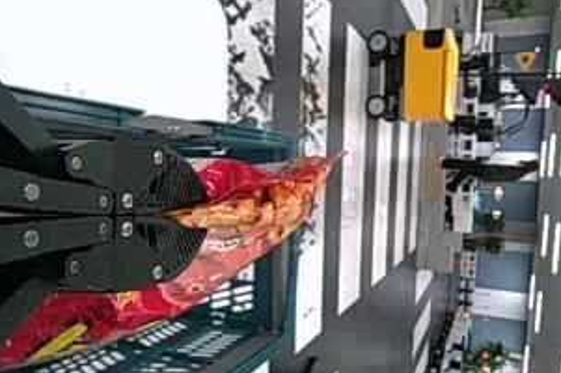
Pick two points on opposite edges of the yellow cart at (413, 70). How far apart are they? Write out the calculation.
True size ≈ 69.6 cm
Edge pixels: (413, 32), (413, 120)
Apparent size = 120 − 32 = 88 px
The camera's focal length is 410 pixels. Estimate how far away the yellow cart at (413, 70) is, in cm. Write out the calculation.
Depth = focal length × true size ÷ apparent size = 410 × 69.6 ÷ 88 = 324.3 cm
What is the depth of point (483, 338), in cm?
1346.6
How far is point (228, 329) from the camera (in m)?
0.404
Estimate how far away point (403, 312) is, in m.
5.737
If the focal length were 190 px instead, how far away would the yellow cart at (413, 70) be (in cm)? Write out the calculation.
Depth = focal length × true size ÷ apparent size = 190 × 69.6 ÷ 88 = 150.3 cm
